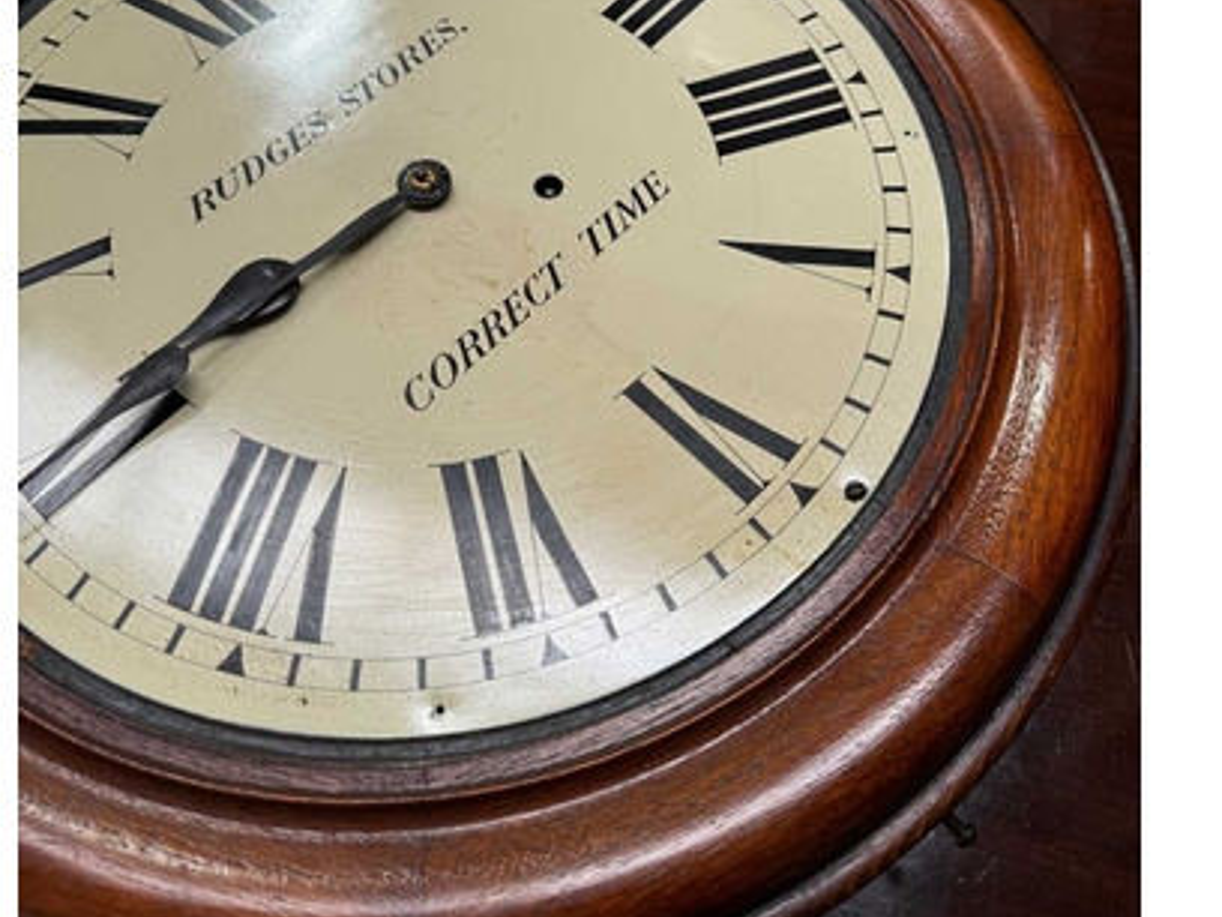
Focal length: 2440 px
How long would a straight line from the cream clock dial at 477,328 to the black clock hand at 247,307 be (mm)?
62
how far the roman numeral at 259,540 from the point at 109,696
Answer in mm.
55
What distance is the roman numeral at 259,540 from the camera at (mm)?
622
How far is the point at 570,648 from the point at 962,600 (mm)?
98
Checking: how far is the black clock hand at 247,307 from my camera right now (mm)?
655
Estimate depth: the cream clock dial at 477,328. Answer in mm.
660
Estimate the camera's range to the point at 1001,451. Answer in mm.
627
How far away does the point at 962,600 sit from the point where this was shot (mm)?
604
